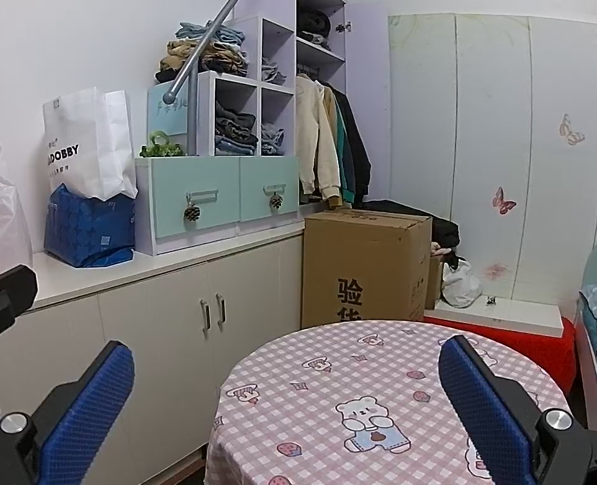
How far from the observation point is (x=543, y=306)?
162.2cm

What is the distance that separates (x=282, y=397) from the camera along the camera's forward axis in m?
0.552

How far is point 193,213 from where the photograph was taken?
1.166 metres

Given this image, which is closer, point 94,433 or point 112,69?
point 94,433

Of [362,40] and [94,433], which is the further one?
[362,40]

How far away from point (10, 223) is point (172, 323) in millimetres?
536

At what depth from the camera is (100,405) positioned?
87mm

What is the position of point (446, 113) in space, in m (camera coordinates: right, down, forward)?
(0.755, -0.647, 1.768)

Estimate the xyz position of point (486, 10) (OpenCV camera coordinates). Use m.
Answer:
(0.983, -1.183, 1.536)

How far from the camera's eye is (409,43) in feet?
5.863

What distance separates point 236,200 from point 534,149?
141.3 centimetres

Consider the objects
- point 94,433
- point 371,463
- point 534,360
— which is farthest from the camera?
point 534,360

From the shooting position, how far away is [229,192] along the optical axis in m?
1.310

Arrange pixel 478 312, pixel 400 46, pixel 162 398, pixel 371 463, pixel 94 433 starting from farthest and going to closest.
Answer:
1. pixel 400 46
2. pixel 478 312
3. pixel 162 398
4. pixel 371 463
5. pixel 94 433

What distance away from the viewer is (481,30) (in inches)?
61.83

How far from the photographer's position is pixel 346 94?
1.955 metres

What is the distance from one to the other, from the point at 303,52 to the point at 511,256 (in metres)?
1.442

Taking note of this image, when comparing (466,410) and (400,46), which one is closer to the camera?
(466,410)

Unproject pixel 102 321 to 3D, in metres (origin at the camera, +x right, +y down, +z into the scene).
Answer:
(-0.484, 0.200, 0.849)

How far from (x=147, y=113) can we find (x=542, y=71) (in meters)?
1.821

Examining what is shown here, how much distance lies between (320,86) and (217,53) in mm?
601

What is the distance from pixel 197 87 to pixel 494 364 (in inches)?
46.11

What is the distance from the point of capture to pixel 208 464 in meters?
0.472
